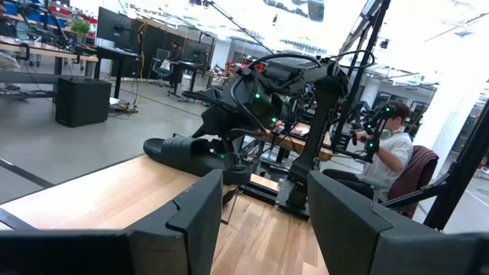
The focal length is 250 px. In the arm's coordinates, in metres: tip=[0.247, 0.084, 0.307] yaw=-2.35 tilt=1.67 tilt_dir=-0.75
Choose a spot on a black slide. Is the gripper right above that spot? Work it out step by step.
Black slide: at (192, 150)
Where the gripper would land: below the picture
Gap right in the picture ≈ -0.095 m
Gap up in the picture ≈ 0.382 m
Picture right, in the arm's axes = (cos(yaw), sin(yaw)) = (cos(-2.35), sin(-2.35)) = (-0.703, -0.711)
Picture up, in the arm's axes = (-sin(yaw), cos(yaw)) = (0.711, -0.703)
Move = gap right × picture right + gap up × picture up = -0.095 × (-0.703, -0.711) + 0.382 × (0.711, -0.703) = (0.338, -0.201) m
New position = tip + move = (0.247, 0.084) + (0.338, -0.201) = (0.585, -0.117) m
Length of the move = √(0.338² + (-0.201)²) = 0.393 m
Lined up (within 0.02 m)? 0.393 ≥ 0.02, so no
